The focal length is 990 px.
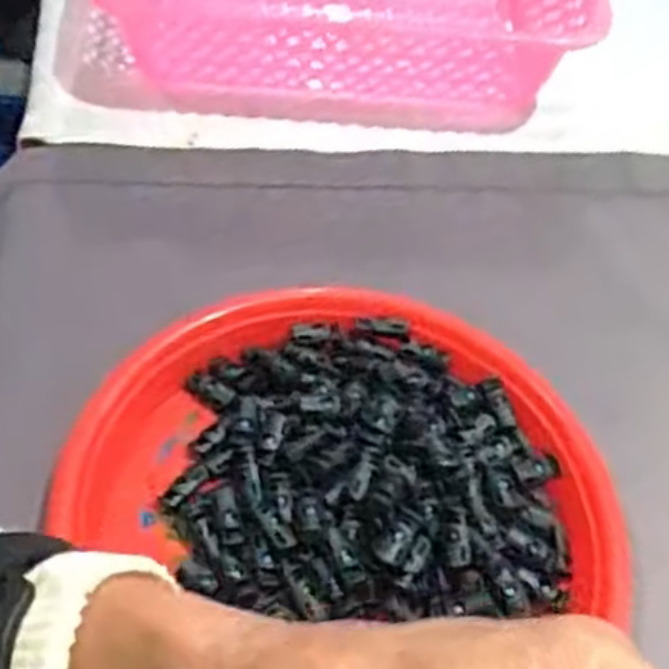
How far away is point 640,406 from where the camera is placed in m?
0.541

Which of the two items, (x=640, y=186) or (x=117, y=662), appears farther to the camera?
(x=640, y=186)

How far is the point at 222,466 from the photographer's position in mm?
474

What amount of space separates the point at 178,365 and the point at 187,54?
22.9 cm

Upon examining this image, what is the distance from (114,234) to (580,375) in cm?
27.4

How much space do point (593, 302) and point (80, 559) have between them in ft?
1.275

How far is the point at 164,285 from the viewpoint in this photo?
0.565 meters

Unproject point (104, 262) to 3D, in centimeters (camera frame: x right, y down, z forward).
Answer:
(-13.4, -4.2, 56.7)

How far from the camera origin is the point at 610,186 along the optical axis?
0.609 metres

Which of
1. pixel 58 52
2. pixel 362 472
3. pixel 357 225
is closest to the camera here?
pixel 362 472

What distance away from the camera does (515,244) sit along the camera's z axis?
582 mm

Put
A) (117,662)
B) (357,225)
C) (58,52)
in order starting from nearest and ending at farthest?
(117,662) → (357,225) → (58,52)

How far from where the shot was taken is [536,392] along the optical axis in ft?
1.690

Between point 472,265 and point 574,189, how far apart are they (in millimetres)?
86

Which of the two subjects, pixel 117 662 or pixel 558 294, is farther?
pixel 558 294

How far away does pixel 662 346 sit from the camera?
1.811 ft

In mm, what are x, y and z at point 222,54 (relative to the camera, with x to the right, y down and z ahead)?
(-71, -175, 621)

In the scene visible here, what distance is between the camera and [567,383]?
0.549m

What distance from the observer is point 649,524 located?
510 millimetres

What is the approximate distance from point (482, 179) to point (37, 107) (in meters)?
0.283

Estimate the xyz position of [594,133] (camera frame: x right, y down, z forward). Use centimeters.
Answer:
(17.2, -13.3, 68.6)

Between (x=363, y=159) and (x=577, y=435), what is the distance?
0.708 feet

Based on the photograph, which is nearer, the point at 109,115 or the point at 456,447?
the point at 456,447
